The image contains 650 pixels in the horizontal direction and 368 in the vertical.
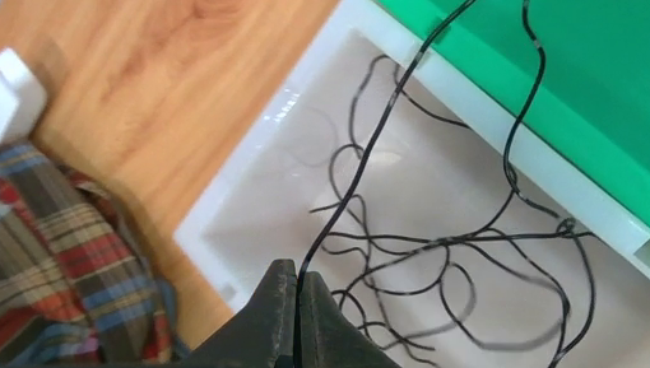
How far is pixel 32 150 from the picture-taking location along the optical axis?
0.34 meters

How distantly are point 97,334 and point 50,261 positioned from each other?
0.168ft

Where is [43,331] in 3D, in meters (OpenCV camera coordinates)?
(-0.153, 0.080, 0.288)

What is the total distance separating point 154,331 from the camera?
0.30 m

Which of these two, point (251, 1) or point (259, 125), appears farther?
point (251, 1)

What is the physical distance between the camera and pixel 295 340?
0.308ft

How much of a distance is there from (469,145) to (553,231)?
5.0 cm

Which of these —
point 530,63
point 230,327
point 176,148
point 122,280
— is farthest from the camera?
point 176,148

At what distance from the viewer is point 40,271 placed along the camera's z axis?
0.29 meters

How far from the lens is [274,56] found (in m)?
0.29

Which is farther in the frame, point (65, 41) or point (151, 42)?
point (65, 41)

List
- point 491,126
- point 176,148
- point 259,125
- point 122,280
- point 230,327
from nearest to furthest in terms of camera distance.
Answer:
1. point 230,327
2. point 491,126
3. point 259,125
4. point 122,280
5. point 176,148

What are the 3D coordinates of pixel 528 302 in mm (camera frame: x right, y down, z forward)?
(86, 51, 235)

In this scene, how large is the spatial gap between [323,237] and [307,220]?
18 mm

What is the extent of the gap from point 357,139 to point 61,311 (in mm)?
182

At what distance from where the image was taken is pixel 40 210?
308 millimetres

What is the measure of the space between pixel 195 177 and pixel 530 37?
0.620 ft

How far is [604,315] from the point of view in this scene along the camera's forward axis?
22.2 centimetres

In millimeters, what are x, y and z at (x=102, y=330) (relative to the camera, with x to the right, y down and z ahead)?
(-118, 78, 284)

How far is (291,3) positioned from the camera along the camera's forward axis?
29.0 centimetres

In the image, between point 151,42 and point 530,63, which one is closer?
point 530,63

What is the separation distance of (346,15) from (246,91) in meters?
0.12

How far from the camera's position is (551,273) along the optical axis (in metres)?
0.23
